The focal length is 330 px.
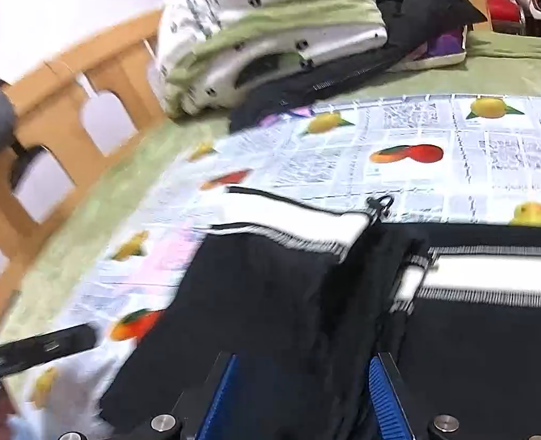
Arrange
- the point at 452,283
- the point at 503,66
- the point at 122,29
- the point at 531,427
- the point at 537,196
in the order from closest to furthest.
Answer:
the point at 531,427, the point at 452,283, the point at 537,196, the point at 503,66, the point at 122,29

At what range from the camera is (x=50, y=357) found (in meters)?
0.164

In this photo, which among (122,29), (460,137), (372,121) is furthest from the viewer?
(122,29)

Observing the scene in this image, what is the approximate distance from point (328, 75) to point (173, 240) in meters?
0.423

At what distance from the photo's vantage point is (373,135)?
409mm

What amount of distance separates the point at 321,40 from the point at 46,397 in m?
0.706

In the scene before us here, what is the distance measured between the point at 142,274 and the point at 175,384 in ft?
0.682

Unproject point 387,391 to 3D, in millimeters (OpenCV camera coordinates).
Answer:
(35, 52, 85)

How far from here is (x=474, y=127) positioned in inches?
13.51

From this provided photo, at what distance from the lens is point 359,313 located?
0.195 m

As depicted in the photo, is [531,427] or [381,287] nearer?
[531,427]

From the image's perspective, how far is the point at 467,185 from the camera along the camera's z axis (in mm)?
277

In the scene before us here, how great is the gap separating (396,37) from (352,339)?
0.595 meters

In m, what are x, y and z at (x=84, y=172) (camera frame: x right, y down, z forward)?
(-0.480, -0.141, 0.748)

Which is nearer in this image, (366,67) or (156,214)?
(156,214)

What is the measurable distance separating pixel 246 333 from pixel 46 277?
19.89 inches

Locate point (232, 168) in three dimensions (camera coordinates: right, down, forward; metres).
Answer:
(-0.058, -0.079, 0.494)

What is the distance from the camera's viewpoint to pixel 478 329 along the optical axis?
160mm

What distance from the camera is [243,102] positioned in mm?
685

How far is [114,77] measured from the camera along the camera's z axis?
0.792 meters

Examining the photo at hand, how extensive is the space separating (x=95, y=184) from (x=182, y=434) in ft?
2.747

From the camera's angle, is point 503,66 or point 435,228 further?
point 503,66

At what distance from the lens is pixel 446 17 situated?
20.63 inches
